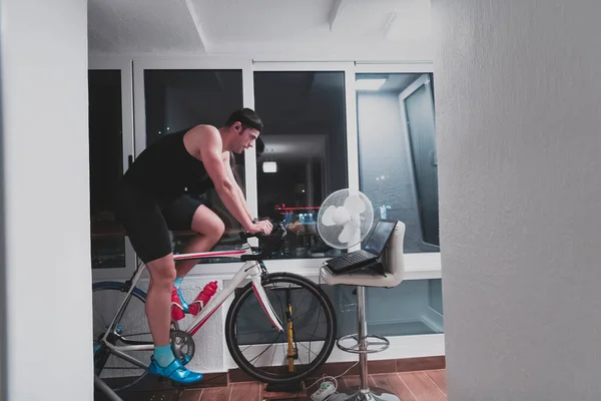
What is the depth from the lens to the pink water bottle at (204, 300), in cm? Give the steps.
Edge pixels: (217, 281), (190, 314)
True size across the view ≈ 25.6 cm
Size in the image = √((217 - 190)² + (314 - 281)²) = 43 px
Focal length ≈ 370 px
Depth = focal length · true size / size in the image = 370 · 25.6 / 43 = 220.3 cm
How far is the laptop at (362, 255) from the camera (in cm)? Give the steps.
Edge pixels: (332, 272), (398, 221)
True size across the view ≈ 44.8 cm
Size in the image = √((398 - 332)² + (272 - 221)²) = 83 px
Depth = focal length · true size / size in the image = 370 · 44.8 / 83 = 199.7 cm
